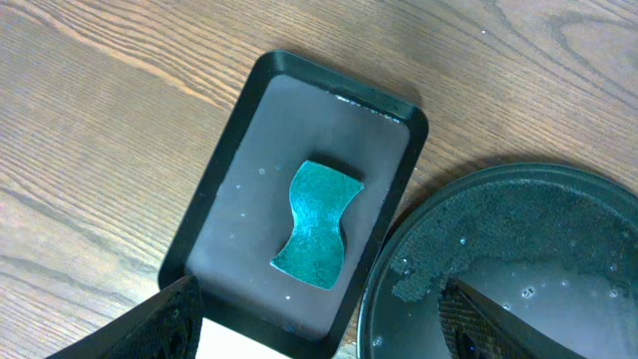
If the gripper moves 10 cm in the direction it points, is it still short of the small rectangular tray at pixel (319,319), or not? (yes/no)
Yes.
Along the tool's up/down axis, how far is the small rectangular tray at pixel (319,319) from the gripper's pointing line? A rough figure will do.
21 cm down.
